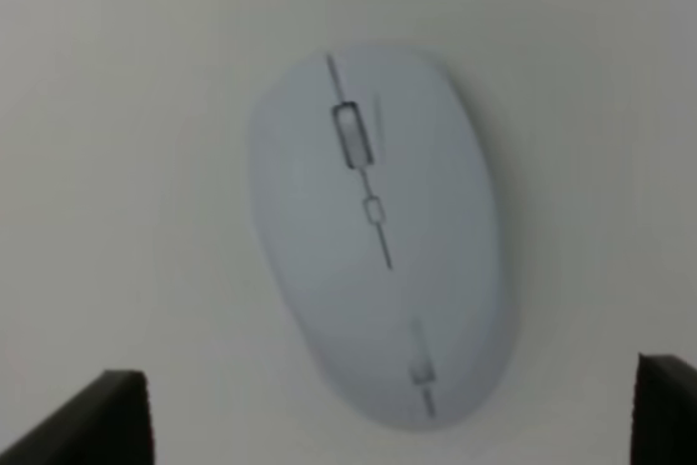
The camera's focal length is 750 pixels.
Operator: How far is the grey scroll wheel at (349, 138) from the tool's pointing line, up or down, in the wrist camera image in millimeters? Answer in JSON. Use signs: + is down.
Robot: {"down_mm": -19}
Operator: how far ahead of the gripper tips is the mouse at (375, 235) along its axis
Report lengths in millimeters. Answer in JSON.
Robot: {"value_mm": 70}
Operator: how much further does the gripper need to advance to be level with the grey scroll wheel at (349, 138)
Report lengths in millimeters. Answer in JSON.
Robot: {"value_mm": 81}
Operator: How far left or right of the fingertips is the grey scroll wheel at (349, 138) in millimeters? Answer in JSON. Count right as positive.
Robot: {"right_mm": -8}
